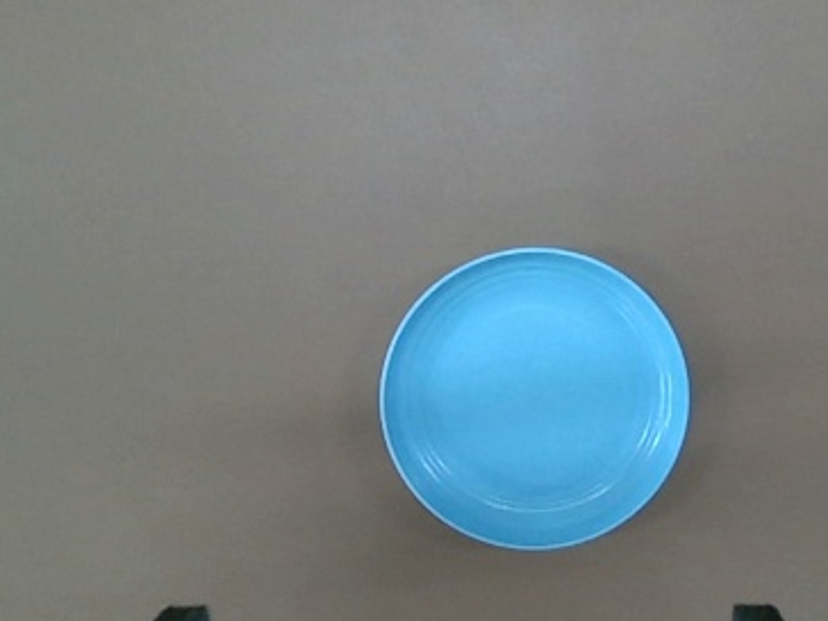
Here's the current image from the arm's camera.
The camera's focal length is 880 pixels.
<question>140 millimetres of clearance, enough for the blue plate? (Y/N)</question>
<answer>N.</answer>
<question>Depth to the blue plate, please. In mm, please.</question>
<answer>About 580 millimetres.</answer>
